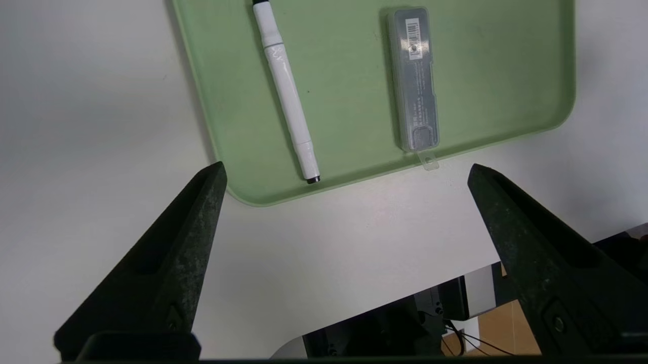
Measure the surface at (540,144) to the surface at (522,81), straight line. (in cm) 7.7cm
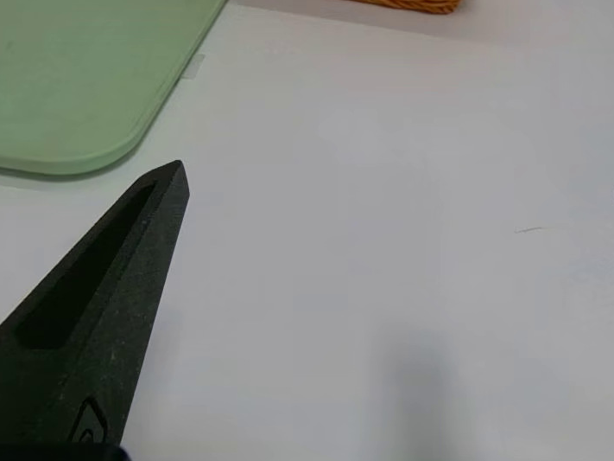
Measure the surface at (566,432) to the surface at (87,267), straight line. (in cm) 17.9cm
